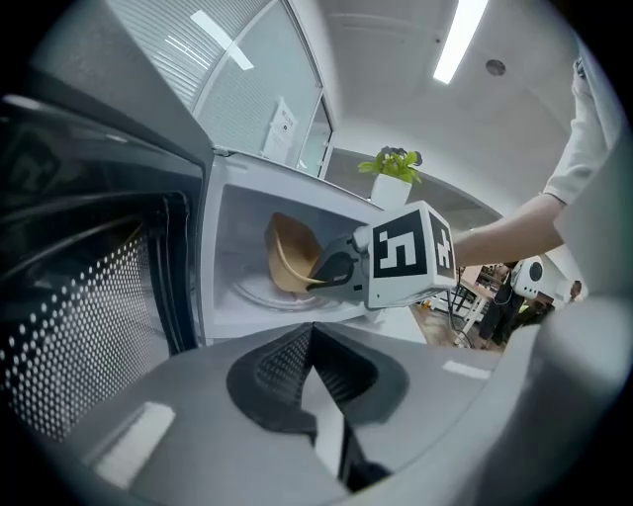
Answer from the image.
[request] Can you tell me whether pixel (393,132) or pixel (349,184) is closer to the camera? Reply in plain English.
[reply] pixel (393,132)
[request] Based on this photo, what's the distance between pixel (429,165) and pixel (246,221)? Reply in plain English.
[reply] Around 2.91 m.
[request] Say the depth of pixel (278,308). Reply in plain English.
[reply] Estimated at 0.24 m.
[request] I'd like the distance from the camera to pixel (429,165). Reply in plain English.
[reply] Roughly 1.90 m.
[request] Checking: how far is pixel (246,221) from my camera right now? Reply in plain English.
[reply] That's 0.39 m.
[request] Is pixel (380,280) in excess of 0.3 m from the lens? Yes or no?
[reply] No.
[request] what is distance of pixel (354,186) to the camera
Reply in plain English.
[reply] Around 2.83 m.
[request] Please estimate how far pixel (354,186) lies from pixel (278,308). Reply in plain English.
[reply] approx 3.08 m
